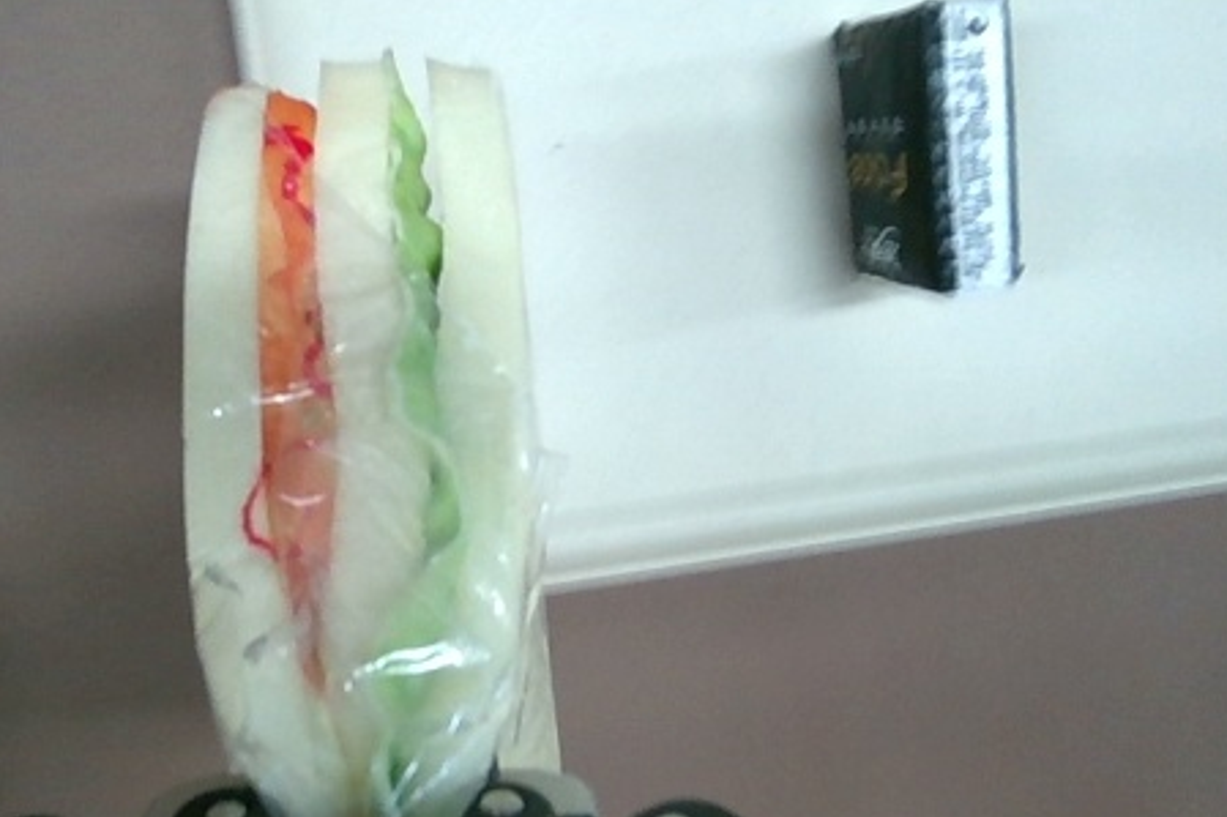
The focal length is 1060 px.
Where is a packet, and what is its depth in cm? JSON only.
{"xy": [927, 148], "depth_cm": 27.0}
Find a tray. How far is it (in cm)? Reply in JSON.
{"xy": [741, 394], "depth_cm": 32.9}
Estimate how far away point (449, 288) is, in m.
0.14
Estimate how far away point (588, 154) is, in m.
0.31
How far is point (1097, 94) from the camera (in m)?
0.32
